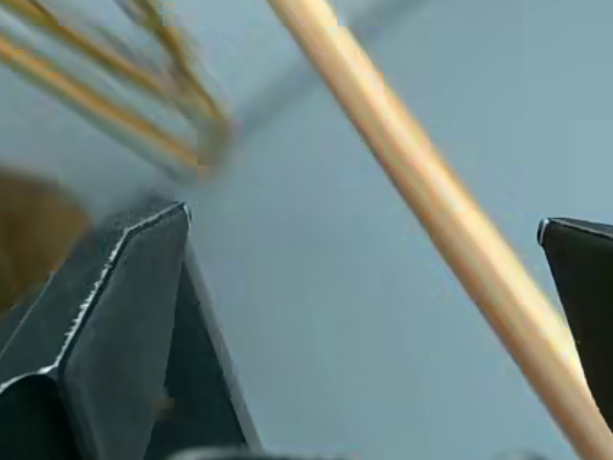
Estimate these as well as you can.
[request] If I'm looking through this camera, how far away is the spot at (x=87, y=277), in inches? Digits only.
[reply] 2.8
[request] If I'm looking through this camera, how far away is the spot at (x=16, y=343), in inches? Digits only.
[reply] 2.5
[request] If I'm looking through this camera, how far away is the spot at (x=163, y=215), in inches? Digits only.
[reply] 3.7
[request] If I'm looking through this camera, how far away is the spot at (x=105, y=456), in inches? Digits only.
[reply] 2.6
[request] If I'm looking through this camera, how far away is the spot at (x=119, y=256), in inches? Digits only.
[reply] 2.9
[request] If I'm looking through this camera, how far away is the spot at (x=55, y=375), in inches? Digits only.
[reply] 2.3
